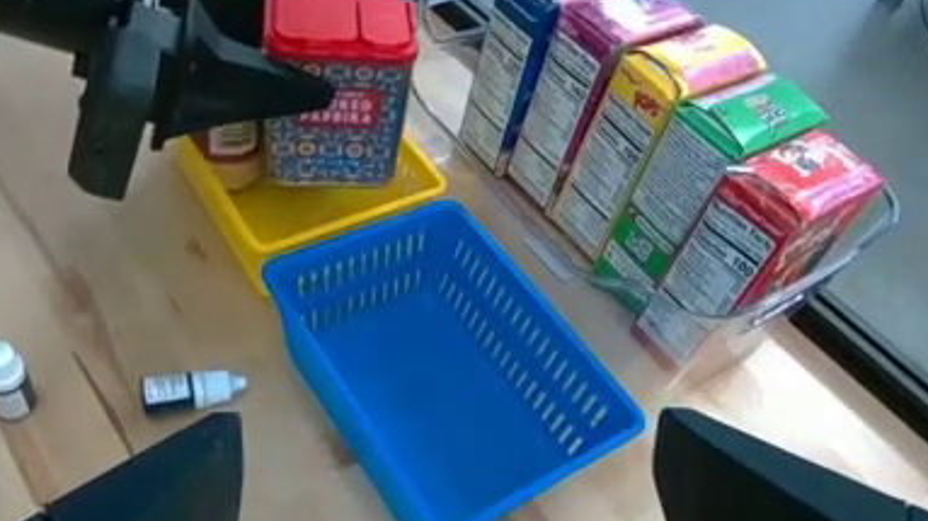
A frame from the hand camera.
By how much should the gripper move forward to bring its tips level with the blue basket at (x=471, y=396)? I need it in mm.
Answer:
The approach-axis offset between the TCP and the blue basket at (x=471, y=396) is 265 mm.
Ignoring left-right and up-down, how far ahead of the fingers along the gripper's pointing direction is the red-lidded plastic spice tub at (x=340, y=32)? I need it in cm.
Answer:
Depth-wise, along the approach, the red-lidded plastic spice tub at (x=340, y=32) lies in front of the fingers by 26 cm.
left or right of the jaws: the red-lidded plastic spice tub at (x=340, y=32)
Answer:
Relative to the end effector, the red-lidded plastic spice tub at (x=340, y=32) falls on the left.
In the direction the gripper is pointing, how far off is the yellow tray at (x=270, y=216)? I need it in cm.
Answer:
Counting only the direction the gripper points, the yellow tray at (x=270, y=216) is ahead of the jaw tips by 35 cm.
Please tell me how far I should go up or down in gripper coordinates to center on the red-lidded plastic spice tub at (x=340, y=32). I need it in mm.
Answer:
The gripper's vertical error to the red-lidded plastic spice tub at (x=340, y=32), expressed in its own frame, is 53 mm up.
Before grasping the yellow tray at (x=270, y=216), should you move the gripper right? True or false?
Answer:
false
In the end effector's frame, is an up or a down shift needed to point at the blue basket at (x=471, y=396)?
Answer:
In the end effector's frame, the vertical direction toward the blue basket at (x=471, y=396) is down.
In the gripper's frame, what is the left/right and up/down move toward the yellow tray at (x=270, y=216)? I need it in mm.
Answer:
In the gripper's frame, pointing the fingers straight at the yellow tray at (x=270, y=216) calls for a shift of 83 mm left and 48 mm down.
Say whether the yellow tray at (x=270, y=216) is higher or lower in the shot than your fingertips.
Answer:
In the shot, the yellow tray at (x=270, y=216) appears higher than the fingertips.
